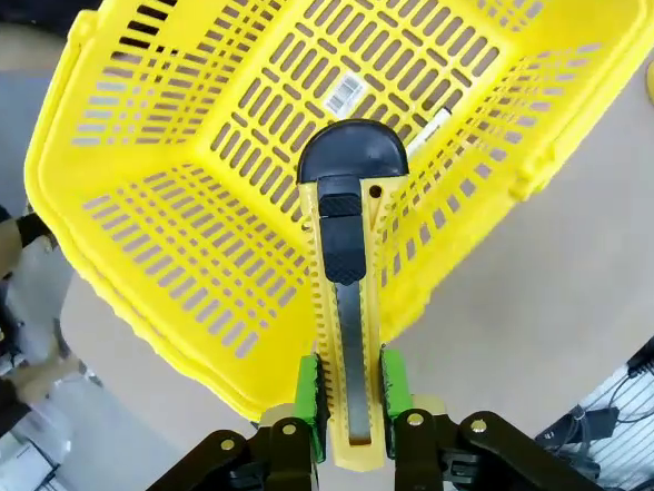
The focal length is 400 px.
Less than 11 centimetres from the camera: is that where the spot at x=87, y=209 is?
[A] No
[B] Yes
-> A
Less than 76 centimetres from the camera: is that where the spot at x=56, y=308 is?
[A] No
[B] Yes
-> A
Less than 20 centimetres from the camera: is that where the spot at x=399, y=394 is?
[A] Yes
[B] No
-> A
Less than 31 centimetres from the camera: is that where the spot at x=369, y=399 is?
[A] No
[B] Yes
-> B
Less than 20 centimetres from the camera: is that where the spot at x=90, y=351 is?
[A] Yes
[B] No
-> B
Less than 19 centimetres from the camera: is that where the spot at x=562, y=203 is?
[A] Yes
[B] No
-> B
